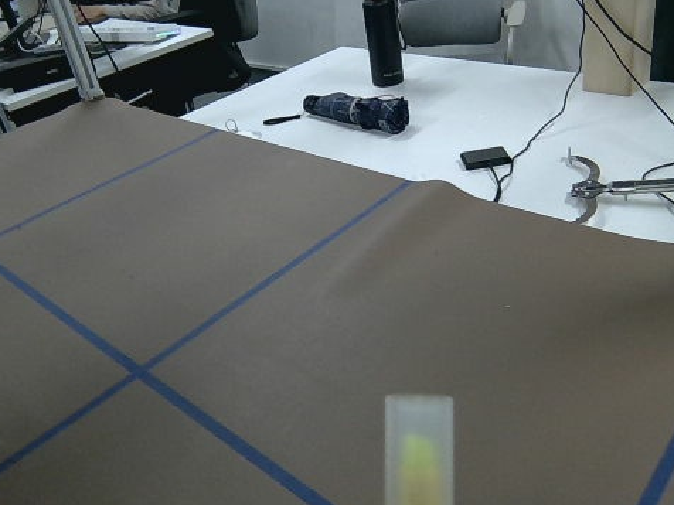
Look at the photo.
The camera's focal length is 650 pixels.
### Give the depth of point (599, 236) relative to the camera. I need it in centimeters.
Approx. 64.9 centimeters.

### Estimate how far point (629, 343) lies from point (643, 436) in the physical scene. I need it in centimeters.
Approx. 9.5 centimeters.

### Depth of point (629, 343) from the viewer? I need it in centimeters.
Approx. 52.0 centimeters.

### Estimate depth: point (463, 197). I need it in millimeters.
Approx. 760 millimeters.

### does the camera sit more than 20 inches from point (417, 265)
Yes.

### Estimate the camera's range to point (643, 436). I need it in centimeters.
Approx. 44.6 centimeters.

